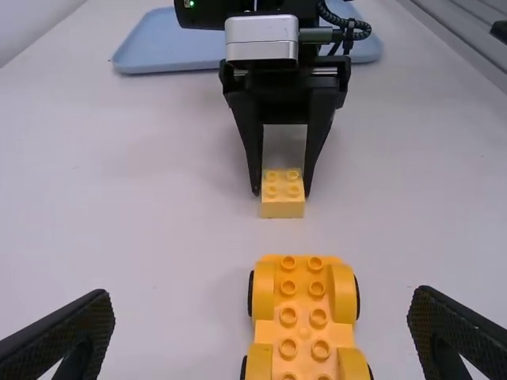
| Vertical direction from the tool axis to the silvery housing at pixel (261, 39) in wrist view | up |
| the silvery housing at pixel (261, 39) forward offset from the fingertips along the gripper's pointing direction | 12.2 centimeters |
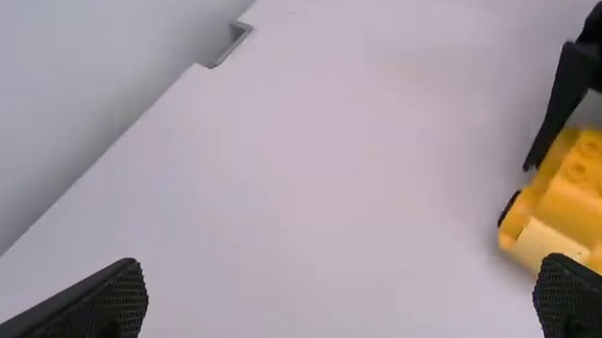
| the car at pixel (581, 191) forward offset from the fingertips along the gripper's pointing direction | 10.7 centimeters |
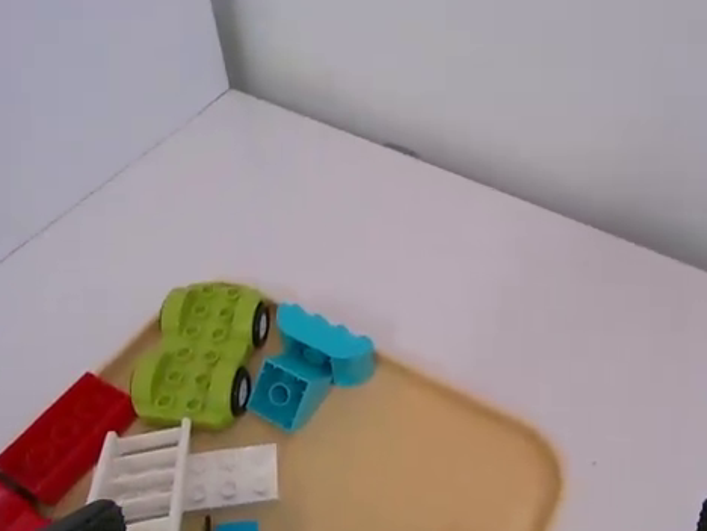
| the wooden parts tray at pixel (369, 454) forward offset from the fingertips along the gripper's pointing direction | 19.9 centimeters |
